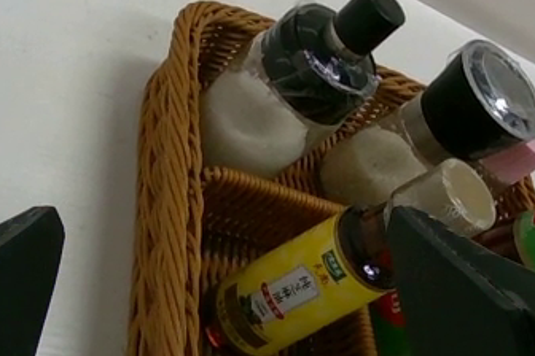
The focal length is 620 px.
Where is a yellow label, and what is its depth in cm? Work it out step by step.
Location: (301, 286)
Opposite edges: (269, 252), (313, 331)
Apparent size = sqrt((313 - 269)^2 + (331 - 252)^2) = 90 px
Real size: about 3.9 cm
Distance = focal length * real size / apparent size = 620 * 3.9 / 90 = 26.9 cm
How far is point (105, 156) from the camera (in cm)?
34.1
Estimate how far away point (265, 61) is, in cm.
29.7
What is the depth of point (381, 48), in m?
0.571
